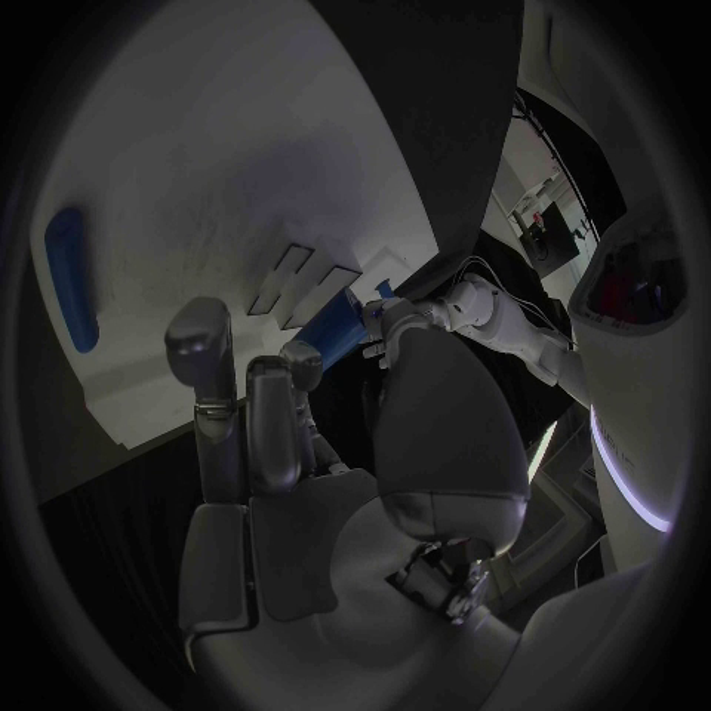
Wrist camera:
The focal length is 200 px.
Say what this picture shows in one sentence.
It shows a dark wrist-camera view of a robot's hands near a pale surface with blue objects on it.

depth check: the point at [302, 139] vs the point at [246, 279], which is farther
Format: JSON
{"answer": "point at [246, 279]"}

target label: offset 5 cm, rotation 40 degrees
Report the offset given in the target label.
The offset is 5 cm.

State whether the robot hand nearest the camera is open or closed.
The nearest hand looks open, with its fingers extended.

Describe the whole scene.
A dim, fisheye view from a robot's wrist shows a large grey robotic hand in front of a pale surface. A blue rounded object lies on the left of the surface, and another robot hand is near a blue cylinder in the middle, beside some pale blocky shapes. Part of a white robot body with a glowing light strip and a dark glossy panel is on the right.

